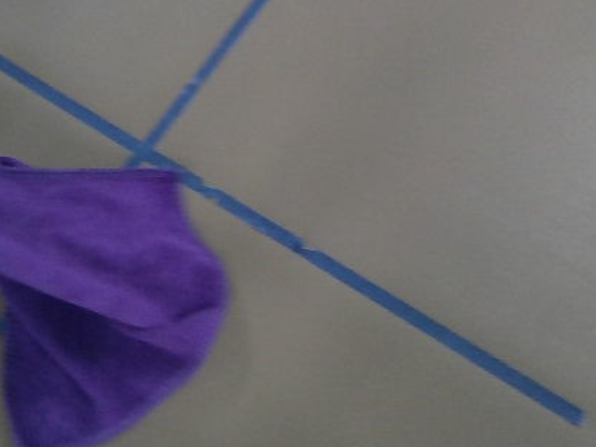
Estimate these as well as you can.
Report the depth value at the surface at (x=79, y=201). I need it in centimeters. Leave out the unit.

43.2

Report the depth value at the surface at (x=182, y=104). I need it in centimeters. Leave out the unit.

46.9

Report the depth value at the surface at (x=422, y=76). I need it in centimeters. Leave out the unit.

46.0

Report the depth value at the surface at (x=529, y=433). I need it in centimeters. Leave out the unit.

38.0

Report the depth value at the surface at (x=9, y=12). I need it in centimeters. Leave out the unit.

50.6

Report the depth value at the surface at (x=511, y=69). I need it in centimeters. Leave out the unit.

45.7

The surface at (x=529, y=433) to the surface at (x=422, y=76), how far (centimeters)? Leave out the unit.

23.8

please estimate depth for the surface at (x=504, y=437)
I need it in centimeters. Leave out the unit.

38.0

